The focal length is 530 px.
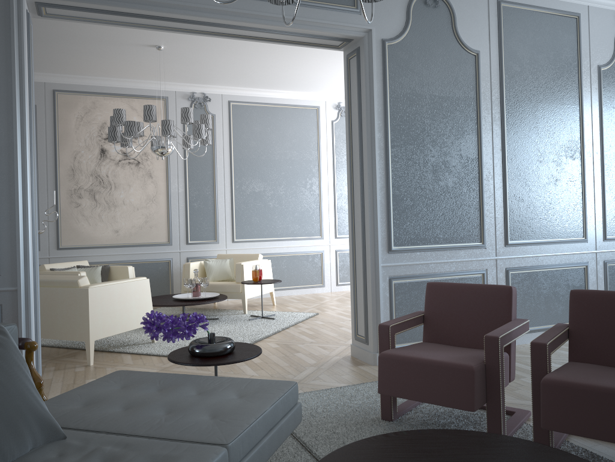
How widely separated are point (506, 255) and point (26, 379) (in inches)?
133

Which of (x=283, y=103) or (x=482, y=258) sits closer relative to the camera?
(x=482, y=258)

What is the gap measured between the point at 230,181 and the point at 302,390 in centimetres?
423

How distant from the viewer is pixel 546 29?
416cm

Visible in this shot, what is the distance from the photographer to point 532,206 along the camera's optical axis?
4072 mm

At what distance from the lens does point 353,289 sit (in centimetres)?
375

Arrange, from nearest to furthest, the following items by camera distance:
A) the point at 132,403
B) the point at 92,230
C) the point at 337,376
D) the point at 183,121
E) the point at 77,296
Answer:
the point at 132,403 < the point at 337,376 < the point at 77,296 < the point at 183,121 < the point at 92,230

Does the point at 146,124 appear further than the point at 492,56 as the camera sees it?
Yes

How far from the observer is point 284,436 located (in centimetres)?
180

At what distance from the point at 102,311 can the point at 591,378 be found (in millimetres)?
3209

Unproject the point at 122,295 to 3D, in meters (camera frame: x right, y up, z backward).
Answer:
(-1.42, -0.57, -4.11)

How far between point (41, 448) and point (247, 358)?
940 millimetres

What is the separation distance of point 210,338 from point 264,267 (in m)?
3.85

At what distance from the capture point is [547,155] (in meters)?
4.14

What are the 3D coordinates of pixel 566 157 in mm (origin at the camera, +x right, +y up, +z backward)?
(2046, 509, -4213)

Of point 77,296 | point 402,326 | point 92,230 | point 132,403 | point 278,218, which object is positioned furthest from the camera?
point 278,218

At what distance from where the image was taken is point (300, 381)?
3.24 m

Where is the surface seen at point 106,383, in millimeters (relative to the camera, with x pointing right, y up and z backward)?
(-763, -613, -2022)

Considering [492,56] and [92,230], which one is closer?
[492,56]

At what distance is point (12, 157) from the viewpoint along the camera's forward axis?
9.00ft

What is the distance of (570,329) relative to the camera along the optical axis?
2.33 meters

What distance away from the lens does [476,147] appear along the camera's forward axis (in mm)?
3879

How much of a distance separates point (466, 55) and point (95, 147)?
4.40m
